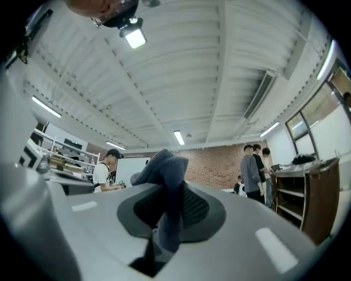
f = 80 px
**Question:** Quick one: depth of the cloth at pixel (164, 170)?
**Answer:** Maybe 9.1 cm.

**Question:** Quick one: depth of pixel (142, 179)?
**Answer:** Maybe 9.1 cm.

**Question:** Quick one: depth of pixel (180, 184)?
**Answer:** Maybe 9.2 cm.

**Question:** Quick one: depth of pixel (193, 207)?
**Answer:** Maybe 6.8 cm.

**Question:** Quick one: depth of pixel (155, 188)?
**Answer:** Maybe 7.8 cm.

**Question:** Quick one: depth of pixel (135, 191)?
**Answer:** Maybe 6.5 cm.

